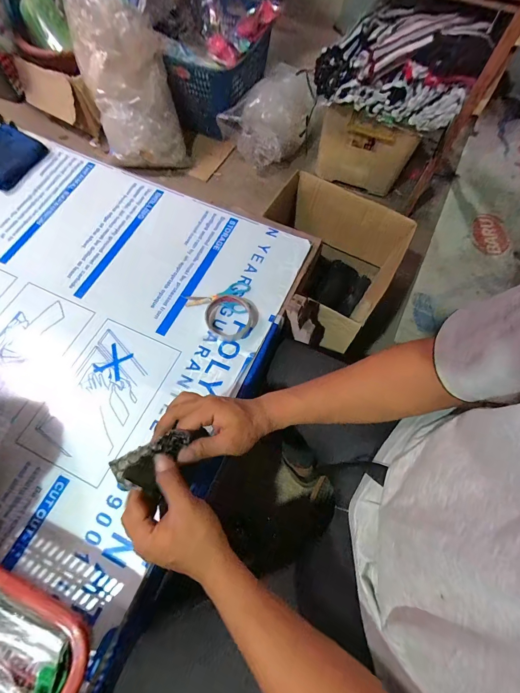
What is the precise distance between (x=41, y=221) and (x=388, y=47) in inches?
38.96

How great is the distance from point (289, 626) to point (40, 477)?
41.6 centimetres

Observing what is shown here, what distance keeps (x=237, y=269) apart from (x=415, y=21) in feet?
3.058

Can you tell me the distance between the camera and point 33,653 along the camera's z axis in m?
0.389

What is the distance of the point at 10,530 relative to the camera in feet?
1.481

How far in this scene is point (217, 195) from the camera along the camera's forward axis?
1388 mm

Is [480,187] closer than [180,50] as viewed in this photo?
No

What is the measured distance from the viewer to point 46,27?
1162 millimetres

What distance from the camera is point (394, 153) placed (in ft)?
3.784

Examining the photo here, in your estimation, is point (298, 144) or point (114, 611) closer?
point (114, 611)

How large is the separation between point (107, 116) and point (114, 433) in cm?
121.0

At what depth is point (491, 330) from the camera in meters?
0.283

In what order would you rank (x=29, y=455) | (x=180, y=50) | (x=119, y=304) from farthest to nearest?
(x=180, y=50), (x=119, y=304), (x=29, y=455)

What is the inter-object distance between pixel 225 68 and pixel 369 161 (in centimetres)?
65.8

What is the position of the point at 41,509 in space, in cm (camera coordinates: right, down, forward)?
(-31.9, 23.8, 46.3)

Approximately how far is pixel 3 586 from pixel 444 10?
4.806ft

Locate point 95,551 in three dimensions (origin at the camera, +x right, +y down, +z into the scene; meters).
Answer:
(-0.229, 0.286, 0.443)

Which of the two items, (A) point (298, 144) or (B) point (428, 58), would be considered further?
(A) point (298, 144)

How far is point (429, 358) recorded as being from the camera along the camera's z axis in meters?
0.354

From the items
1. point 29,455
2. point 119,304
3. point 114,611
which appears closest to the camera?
point 114,611

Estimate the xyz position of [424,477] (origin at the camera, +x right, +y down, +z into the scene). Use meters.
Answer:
(0.162, 0.128, 0.312)

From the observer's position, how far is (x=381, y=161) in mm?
1207

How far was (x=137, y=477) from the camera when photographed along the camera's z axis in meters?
0.316
